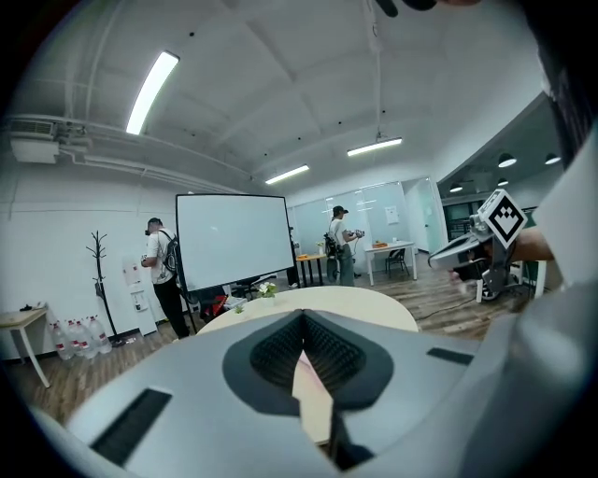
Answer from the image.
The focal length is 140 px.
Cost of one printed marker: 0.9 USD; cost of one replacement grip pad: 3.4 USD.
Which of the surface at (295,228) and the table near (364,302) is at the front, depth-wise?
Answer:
the table near (364,302)
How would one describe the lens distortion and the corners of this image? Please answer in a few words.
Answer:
Strong fisheye distortion with dark corners.
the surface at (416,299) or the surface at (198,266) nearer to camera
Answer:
the surface at (198,266)
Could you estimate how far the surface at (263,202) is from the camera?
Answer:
5.0 feet
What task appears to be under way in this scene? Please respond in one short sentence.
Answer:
People appear to be operating or testing hand-held gripper devices in an indoor room.
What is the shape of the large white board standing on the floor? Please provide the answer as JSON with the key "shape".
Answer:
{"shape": "rectangular"}
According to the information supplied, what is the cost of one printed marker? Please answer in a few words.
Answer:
0.9 USD
